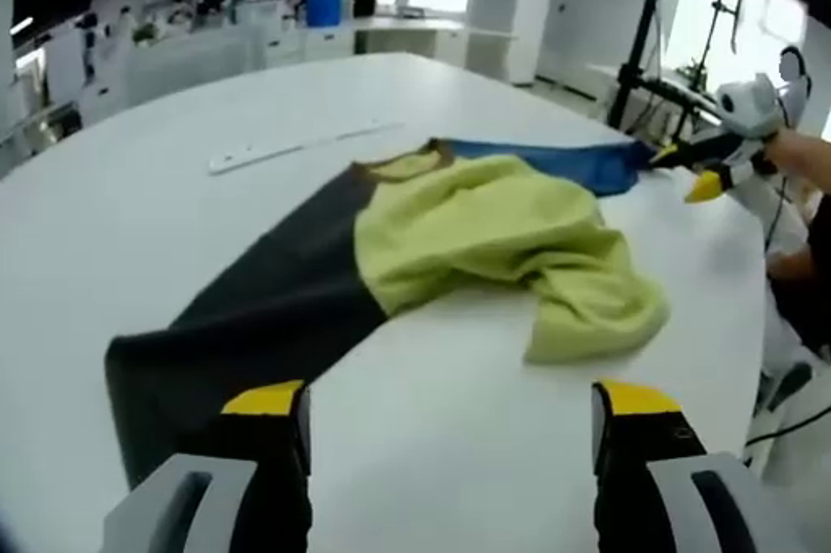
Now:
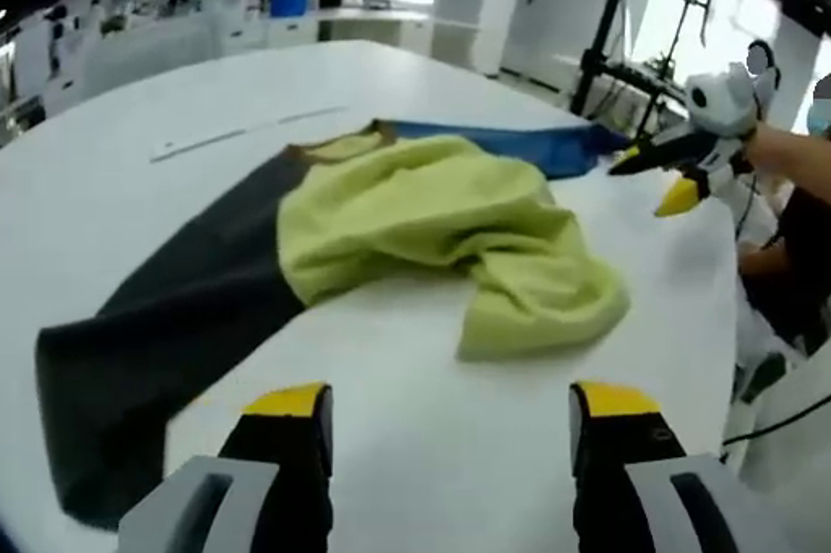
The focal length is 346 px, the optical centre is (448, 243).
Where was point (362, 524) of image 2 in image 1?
[445, 508]
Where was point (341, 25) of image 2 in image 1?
[376, 34]
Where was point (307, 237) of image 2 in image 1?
[384, 253]
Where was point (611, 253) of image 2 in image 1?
[652, 268]
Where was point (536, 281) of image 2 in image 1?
[594, 295]
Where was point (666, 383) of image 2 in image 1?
[697, 388]
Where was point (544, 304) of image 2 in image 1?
[602, 315]
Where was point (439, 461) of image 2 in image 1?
[510, 451]
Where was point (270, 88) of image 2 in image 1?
[321, 103]
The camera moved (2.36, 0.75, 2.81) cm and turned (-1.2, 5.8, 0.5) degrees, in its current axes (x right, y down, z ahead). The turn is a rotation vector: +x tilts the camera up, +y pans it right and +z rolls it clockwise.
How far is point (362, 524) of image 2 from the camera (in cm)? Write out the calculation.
Same point in image 1: (445, 508)
Lens distortion: too large to triangulate
Depth: about 11.2 cm
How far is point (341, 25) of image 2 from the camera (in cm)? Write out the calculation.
Same point in image 1: (376, 34)
Lens distortion: too large to triangulate
Depth: about 284.9 cm
